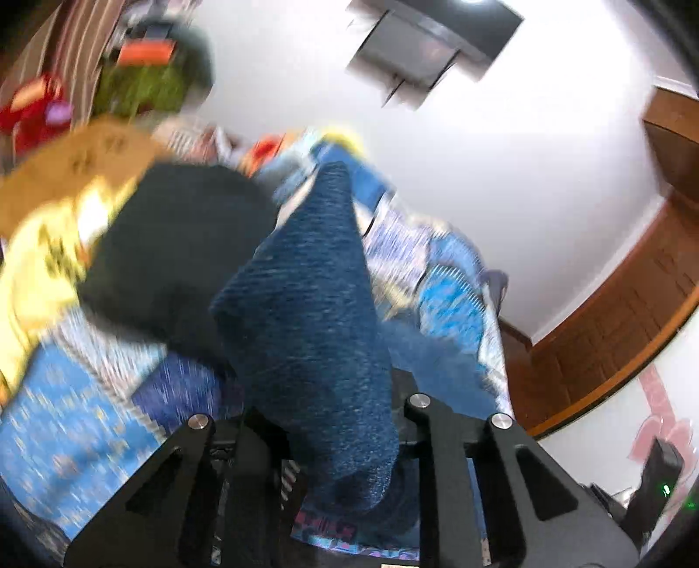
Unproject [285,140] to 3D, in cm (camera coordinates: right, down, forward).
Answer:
(-14.3, -31.2, 52.3)

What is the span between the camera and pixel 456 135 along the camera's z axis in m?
1.142

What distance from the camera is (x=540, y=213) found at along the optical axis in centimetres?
129.5

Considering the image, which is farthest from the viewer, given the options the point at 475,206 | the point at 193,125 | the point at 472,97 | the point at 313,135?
the point at 475,206

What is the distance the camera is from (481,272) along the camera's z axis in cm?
75.8

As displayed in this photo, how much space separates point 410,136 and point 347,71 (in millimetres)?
463

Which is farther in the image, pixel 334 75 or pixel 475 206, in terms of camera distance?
pixel 475 206

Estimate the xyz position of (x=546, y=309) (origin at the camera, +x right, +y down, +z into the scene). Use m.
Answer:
(1.574, 0.216, 1.725)

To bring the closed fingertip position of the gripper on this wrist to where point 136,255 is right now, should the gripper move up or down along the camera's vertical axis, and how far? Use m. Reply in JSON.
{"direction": "up", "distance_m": 0.061}

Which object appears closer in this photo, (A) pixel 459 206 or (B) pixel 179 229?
(B) pixel 179 229

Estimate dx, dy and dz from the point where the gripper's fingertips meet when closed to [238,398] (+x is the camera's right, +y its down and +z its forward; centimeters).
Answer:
(-12.0, 9.1, 12.2)

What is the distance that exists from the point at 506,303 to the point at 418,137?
1.337m

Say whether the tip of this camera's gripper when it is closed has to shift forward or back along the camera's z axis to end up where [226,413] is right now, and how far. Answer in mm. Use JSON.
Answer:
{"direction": "forward", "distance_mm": 106}

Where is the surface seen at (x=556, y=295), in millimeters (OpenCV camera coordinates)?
(1601, 104, 1630)

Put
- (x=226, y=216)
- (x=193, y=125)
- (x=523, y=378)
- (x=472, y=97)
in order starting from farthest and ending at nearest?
(x=523, y=378), (x=472, y=97), (x=193, y=125), (x=226, y=216)

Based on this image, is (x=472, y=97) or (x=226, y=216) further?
(x=472, y=97)

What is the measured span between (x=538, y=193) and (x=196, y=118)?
6.793ft

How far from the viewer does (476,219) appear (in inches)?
55.53

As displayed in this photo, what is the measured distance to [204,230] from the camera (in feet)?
0.858

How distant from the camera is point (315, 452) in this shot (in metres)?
0.063

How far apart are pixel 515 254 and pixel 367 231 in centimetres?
138.7

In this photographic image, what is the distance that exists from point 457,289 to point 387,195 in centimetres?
30.3

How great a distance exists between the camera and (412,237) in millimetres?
651

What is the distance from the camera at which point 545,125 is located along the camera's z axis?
0.973 meters

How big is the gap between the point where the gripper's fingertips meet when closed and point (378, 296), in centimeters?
27.2

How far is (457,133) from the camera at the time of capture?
1.136m

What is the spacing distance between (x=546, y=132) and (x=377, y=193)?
1219 millimetres
